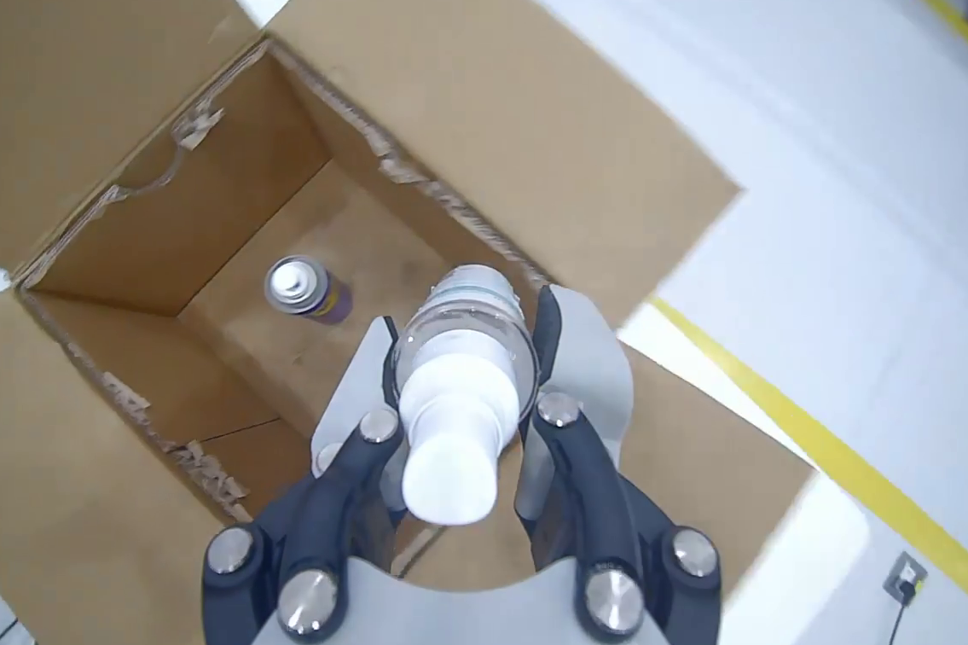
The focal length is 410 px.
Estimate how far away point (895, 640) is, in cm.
91.8
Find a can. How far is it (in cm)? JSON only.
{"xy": [301, 287], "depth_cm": 29.3}
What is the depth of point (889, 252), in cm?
107.7
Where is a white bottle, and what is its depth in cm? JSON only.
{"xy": [464, 357], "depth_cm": 9.0}
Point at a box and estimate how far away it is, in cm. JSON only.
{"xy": [142, 147], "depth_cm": 25.2}
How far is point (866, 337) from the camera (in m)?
1.039
